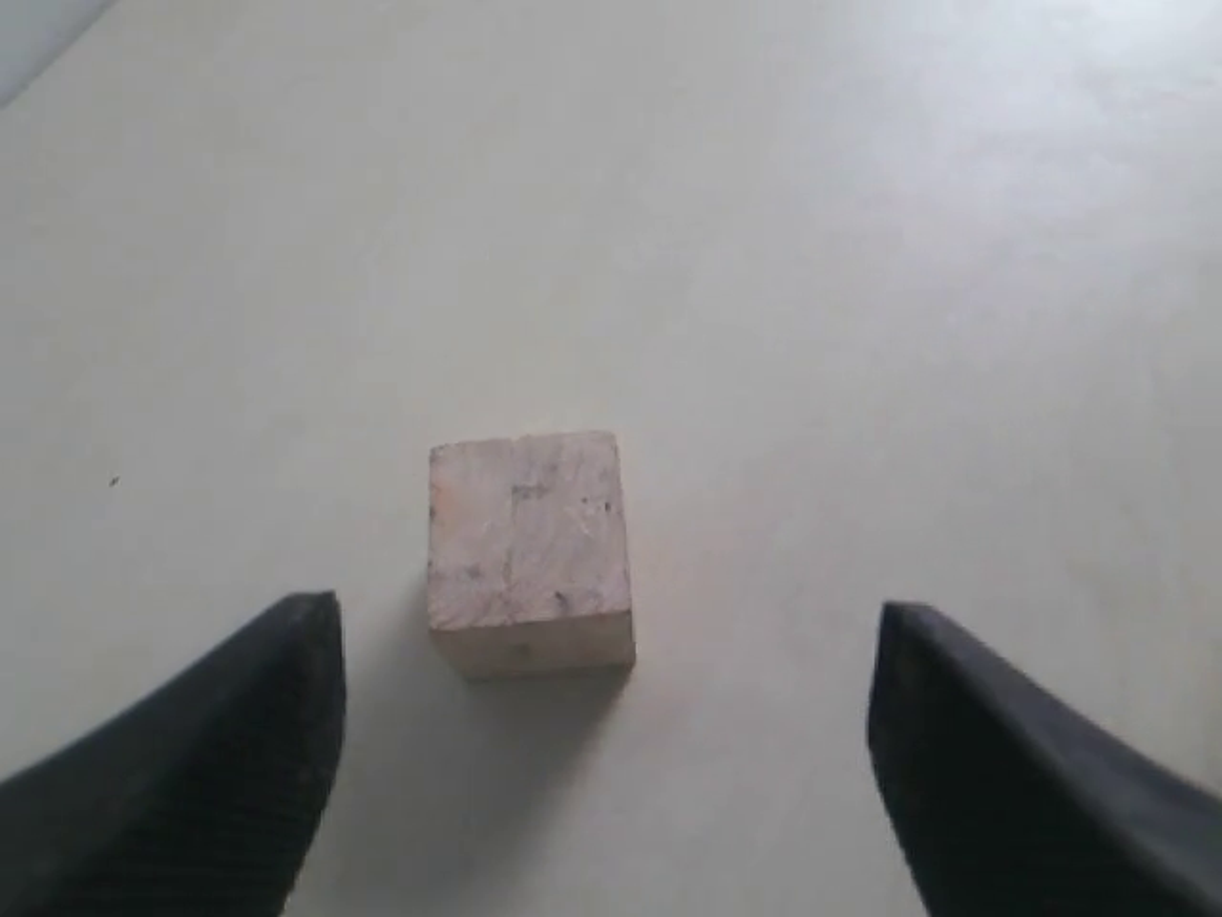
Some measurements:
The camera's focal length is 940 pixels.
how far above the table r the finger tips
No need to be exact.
Around 3 in
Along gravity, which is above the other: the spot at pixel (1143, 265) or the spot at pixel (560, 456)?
The spot at pixel (560, 456)
